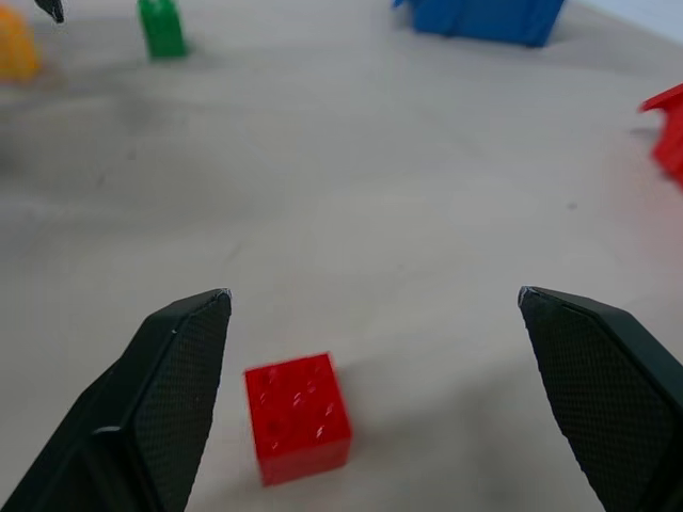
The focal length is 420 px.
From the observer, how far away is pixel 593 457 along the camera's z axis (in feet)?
0.24

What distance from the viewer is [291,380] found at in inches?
5.31

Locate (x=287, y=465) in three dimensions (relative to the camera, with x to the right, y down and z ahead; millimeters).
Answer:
(-15, 64, 128)

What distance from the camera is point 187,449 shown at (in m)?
0.07

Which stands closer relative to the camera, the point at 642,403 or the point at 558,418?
the point at 642,403

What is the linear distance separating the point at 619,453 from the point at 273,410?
90mm

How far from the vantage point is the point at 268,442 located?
0.400 feet

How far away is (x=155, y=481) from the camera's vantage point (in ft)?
0.20

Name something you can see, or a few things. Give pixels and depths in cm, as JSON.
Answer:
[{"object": "red cube", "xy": [297, 416], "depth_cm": 12.7}]

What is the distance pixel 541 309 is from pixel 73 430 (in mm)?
89

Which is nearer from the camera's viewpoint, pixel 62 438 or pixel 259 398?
pixel 62 438

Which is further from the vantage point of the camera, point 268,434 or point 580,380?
point 268,434

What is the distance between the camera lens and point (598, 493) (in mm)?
72

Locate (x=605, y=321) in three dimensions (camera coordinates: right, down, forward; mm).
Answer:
(47, 12, 73)

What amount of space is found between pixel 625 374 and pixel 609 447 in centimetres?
1.3

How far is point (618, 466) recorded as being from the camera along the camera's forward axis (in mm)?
67

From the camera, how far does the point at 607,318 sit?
0.07m

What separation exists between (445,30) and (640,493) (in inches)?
18.36
